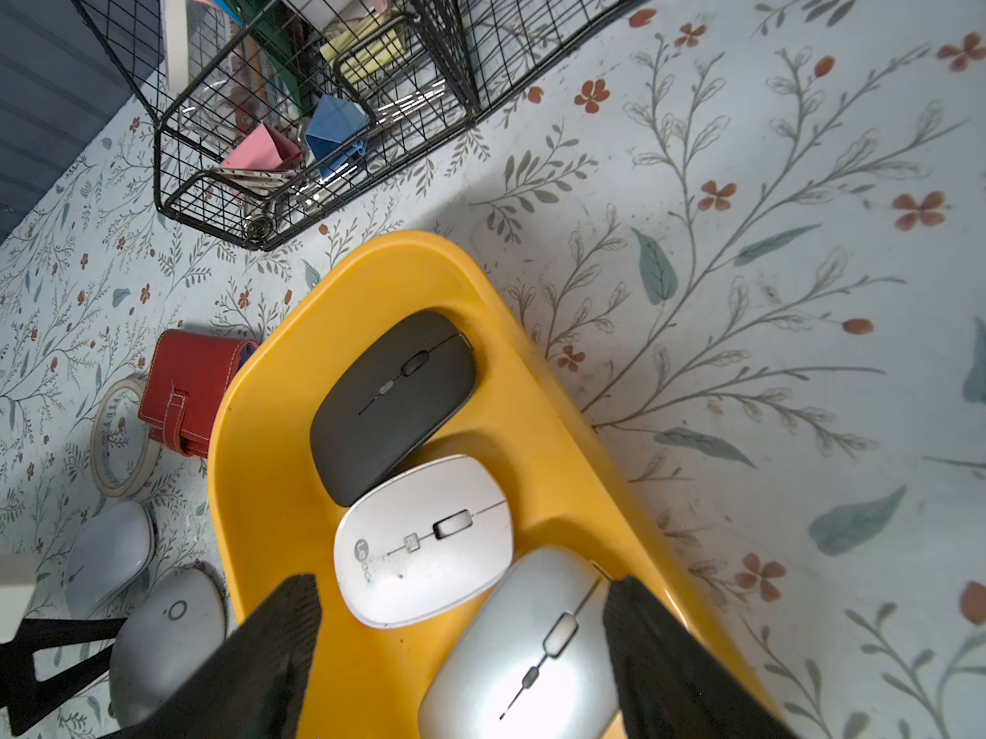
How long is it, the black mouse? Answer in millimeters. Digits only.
106

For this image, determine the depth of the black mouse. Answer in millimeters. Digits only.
202

